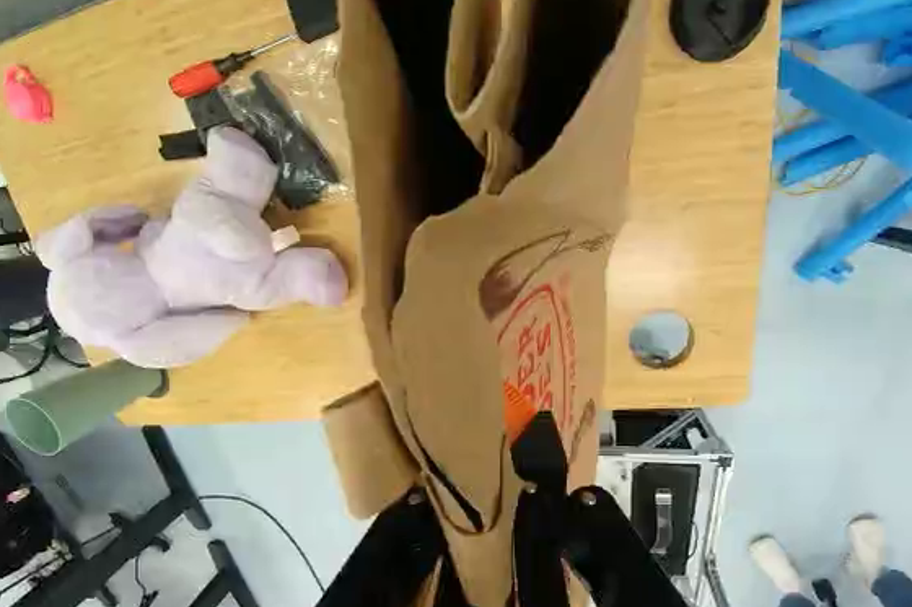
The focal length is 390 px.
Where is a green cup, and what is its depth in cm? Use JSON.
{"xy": [56, 414], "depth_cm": 47.9}
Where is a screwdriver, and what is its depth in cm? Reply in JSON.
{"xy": [201, 77], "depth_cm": 44.4}
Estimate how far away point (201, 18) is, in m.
0.441
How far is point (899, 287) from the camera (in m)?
1.059
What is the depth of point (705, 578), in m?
0.816
